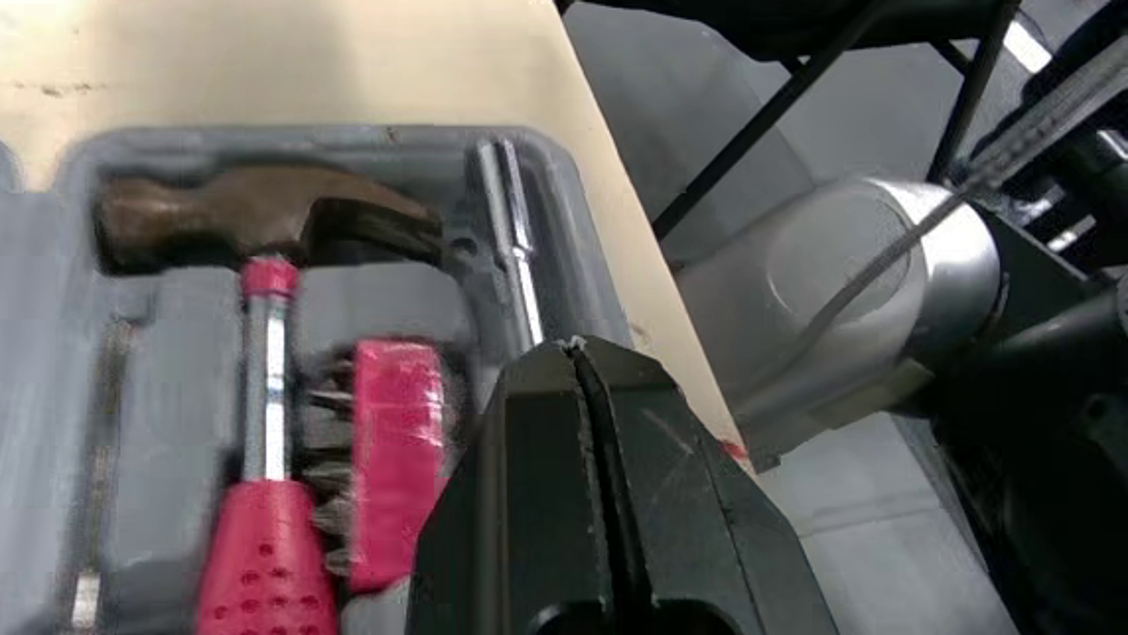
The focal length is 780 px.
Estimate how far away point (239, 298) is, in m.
0.151
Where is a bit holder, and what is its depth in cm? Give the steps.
Pixel: (389, 466)
Opposite edges: (394, 584), (405, 342)
Size in pixels = sqrt((405 - 394)**2 + (584 - 342)**2) = 242 px
Physical size ~ 4.4 cm
Depth = focal length * physical size / size in pixels = 780 * 4.4 / 242 = 14.2 cm
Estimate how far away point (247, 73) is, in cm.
21.5
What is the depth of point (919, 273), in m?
0.282
